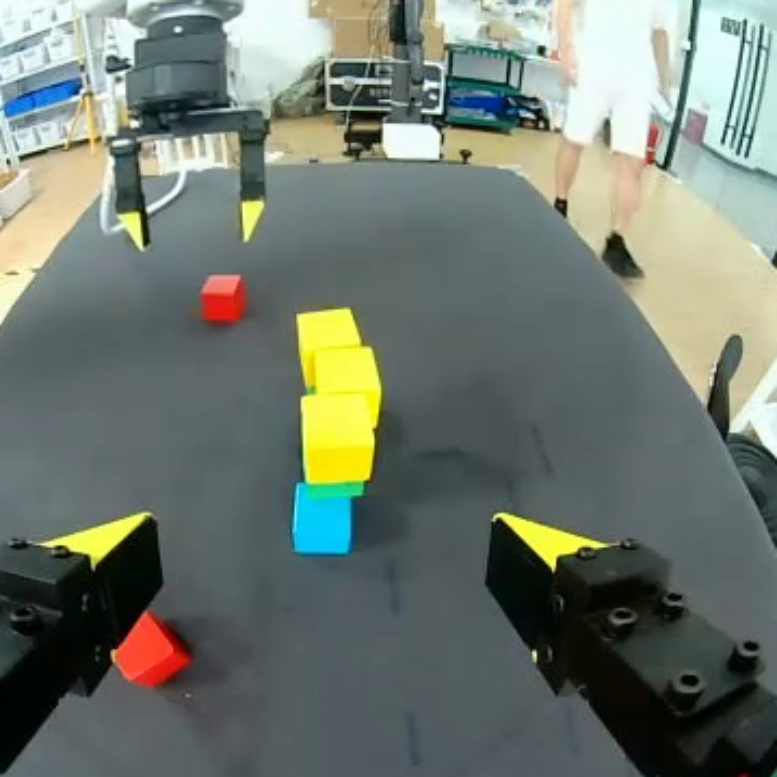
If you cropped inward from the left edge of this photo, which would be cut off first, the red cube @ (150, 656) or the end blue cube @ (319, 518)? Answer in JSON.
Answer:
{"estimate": "the red cube"}
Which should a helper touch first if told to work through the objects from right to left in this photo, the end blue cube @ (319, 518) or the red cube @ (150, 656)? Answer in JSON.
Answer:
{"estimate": "the end blue cube"}
